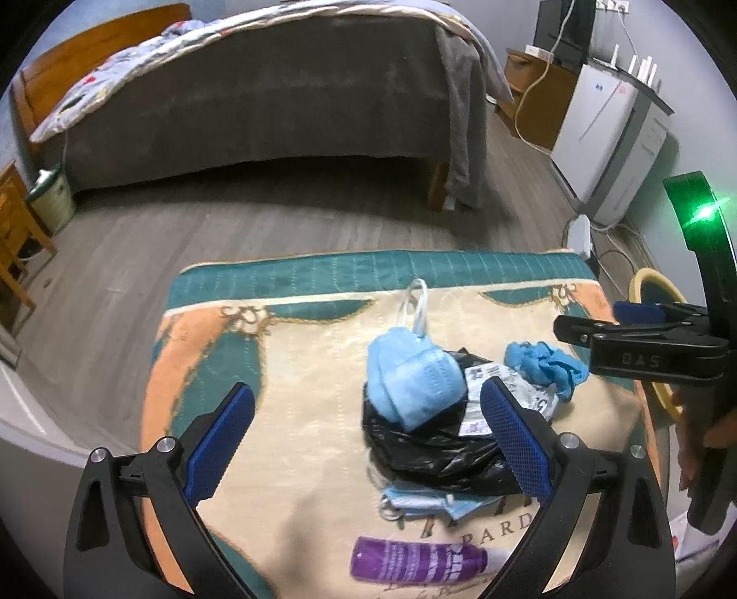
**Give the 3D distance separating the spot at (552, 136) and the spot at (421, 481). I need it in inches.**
Roughly 65.2 inches

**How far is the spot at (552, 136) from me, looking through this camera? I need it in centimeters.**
Roughly 107.2 centimeters

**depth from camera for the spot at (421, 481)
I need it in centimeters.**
Roughly 14.4 centimeters

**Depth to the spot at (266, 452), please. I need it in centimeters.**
Roughly 17.8 centimeters

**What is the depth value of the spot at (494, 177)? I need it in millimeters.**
Roughly 853 millimeters

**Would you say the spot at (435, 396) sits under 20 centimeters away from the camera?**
Yes

